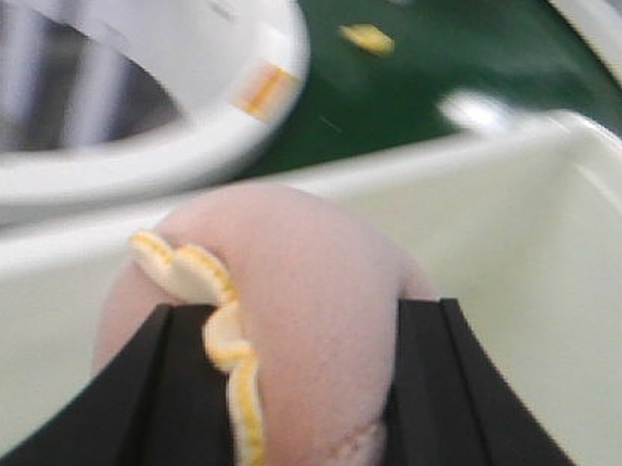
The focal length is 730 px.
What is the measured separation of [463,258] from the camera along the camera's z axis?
1.384 feet

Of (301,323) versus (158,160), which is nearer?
(301,323)

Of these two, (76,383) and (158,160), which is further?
(158,160)

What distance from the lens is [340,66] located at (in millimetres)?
778

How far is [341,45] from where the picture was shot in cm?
81.0

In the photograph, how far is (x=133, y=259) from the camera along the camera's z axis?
13.1 centimetres

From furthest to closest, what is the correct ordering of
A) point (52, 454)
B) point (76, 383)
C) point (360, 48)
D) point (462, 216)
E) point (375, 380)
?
point (360, 48), point (462, 216), point (76, 383), point (375, 380), point (52, 454)

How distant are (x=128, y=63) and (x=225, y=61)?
206mm

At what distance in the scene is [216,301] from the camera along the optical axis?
0.365ft

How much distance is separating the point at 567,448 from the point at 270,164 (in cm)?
31.7

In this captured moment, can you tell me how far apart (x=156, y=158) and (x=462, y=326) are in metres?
0.42

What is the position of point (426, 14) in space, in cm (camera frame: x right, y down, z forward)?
(14.6, -27.8, 91.4)

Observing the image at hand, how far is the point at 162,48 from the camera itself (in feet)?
2.98

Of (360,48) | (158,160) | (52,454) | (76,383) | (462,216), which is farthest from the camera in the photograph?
(360,48)

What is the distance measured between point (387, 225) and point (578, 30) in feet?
2.66

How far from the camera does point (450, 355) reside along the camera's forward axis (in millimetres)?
101

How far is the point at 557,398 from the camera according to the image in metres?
0.45

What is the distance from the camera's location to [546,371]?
0.45 meters

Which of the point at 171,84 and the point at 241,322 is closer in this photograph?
the point at 241,322

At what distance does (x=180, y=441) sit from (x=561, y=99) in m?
0.89

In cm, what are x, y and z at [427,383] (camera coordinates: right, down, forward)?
(1.5, 1.9, 9.6)

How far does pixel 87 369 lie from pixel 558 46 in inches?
34.51

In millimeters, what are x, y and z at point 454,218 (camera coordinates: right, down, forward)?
(74, -8, 383)
